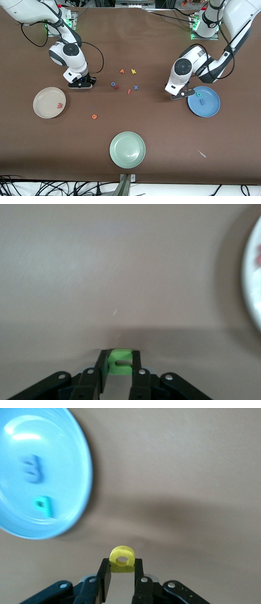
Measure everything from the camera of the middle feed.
[request] how much further is pixel <159, 357> than pixel <76, 378> from the cam
Use a full sentence.
[reply] Pixel <159, 357> is farther from the camera than pixel <76, 378> by 5.2cm.
[request] How much distance separates the camera from the beige plate at <251, 285>? Use a full sentence.
[reply] In camera coordinates, the beige plate at <251, 285> has a depth of 15.1cm.
[request] How far does pixel <200, 212> lie from the point of view of this shot? Use a full sentence.
[reply] From the viewpoint of this photo, pixel <200, 212> is 17.0cm away.
[request] Which one is less deep in the scene, pixel <51, 377> or pixel <181, 243>? Use a full sentence.
[reply] In the comparison between pixel <51, 377> and pixel <181, 243>, the closer to the camera is pixel <51, 377>.
[request] How distant is the beige plate at <251, 285> from pixel <51, 377>? Use a full sentence.
[reply] Measured point to point, pixel <51, 377> and the beige plate at <251, 285> are 19.0cm apart.
[request] Tell me how far into the scene pixel <137, 261> sits, measured from the camera. Use a full sentence.
[reply] In this image, the depth of pixel <137, 261> is roughly 16.7cm.
